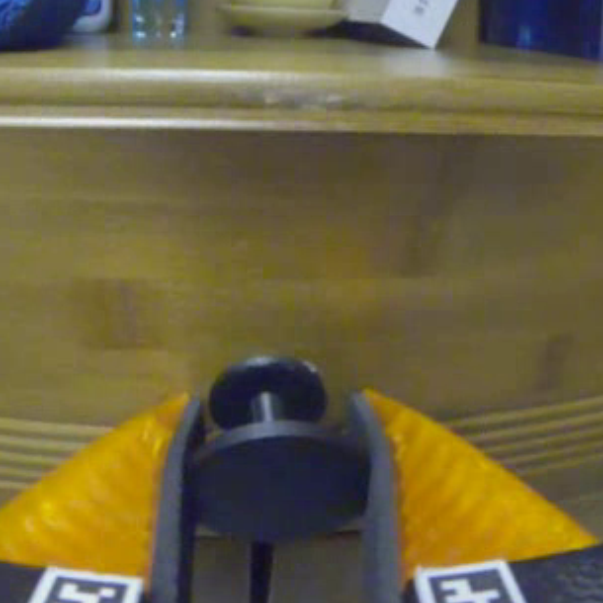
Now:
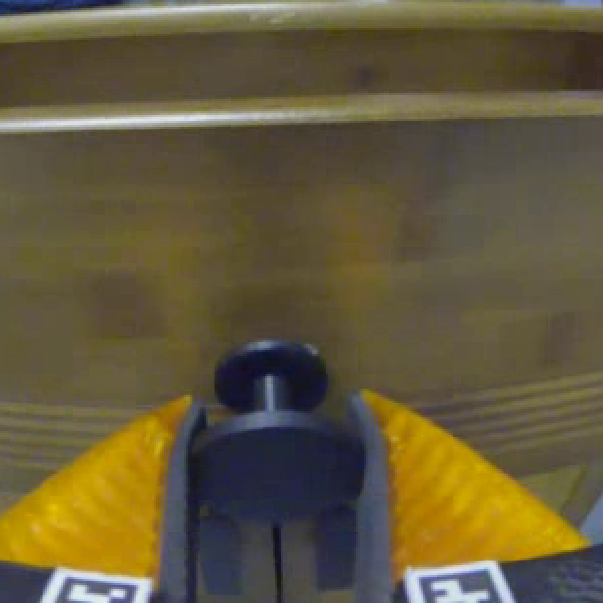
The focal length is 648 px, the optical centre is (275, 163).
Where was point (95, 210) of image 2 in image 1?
moved
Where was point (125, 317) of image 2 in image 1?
moved
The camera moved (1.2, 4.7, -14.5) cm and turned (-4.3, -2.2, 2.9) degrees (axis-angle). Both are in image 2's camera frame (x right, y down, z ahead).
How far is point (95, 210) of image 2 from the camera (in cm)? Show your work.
Same point in image 1: it moved, so can't triangulate
Estimated depth ≈ 15.6 cm
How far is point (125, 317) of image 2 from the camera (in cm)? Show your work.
Same point in image 1: it moved, so can't triangulate
Estimated depth ≈ 16.5 cm
